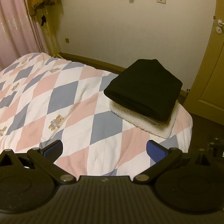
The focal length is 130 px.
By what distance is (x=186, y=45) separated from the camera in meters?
1.027

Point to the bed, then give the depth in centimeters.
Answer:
(42, 96), 58.5 centimeters

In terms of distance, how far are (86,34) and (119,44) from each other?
1.760 ft

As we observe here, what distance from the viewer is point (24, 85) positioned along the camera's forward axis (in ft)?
2.337

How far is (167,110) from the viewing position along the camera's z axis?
387mm

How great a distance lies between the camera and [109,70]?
1783 mm

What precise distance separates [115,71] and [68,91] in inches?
49.70

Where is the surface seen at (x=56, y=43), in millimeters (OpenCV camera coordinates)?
(-999, -1255, 1973)

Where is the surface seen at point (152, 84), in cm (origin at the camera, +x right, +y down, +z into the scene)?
(15.0, -10.2, 45.2)

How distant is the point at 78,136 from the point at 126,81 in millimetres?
283

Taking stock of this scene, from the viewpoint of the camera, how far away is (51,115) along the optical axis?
55.7 centimetres

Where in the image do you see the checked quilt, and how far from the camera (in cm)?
(73,120), 54.8 cm

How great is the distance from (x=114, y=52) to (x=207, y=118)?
4.760ft

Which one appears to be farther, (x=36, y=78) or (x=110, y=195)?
(x=36, y=78)

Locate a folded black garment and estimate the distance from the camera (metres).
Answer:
(143, 87), 0.440 metres

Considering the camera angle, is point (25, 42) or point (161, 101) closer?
point (161, 101)

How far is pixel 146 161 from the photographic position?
0.406m

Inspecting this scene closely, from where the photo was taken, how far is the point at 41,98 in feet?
1.911

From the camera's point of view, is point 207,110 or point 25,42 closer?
point 207,110

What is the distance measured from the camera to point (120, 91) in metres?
0.430
